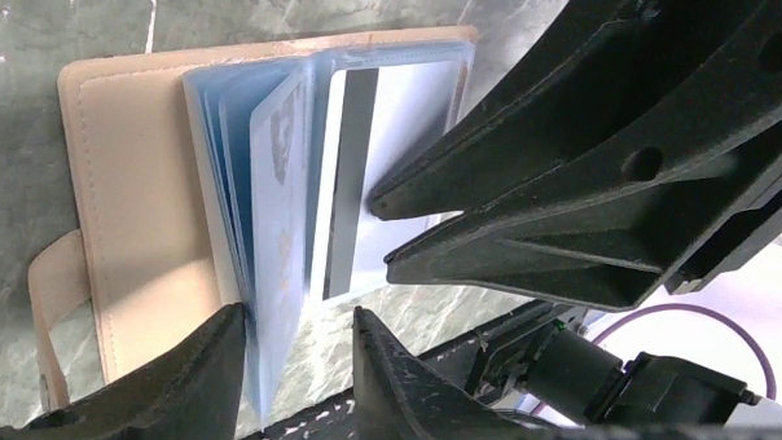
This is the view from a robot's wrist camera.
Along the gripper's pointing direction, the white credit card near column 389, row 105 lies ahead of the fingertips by 7.3 centimetres.
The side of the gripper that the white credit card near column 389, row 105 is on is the right.
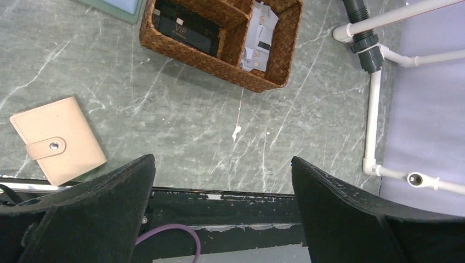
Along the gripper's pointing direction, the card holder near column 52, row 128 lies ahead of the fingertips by 11.9 centimetres.
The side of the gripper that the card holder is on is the left.
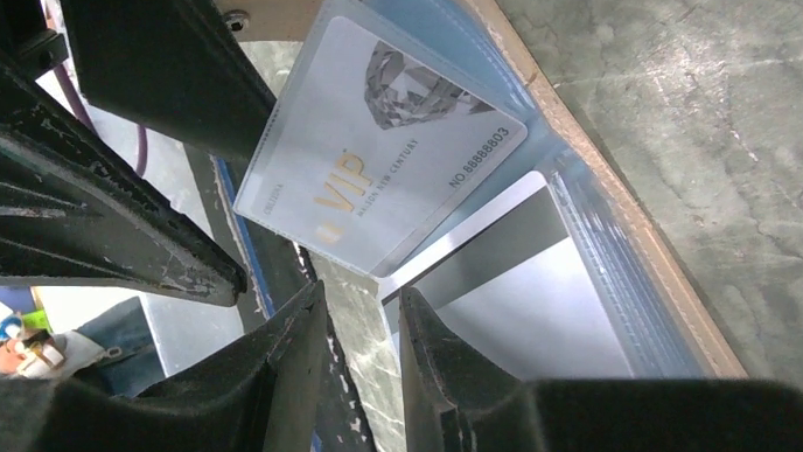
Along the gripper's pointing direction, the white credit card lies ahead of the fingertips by 2.1 centimetres.
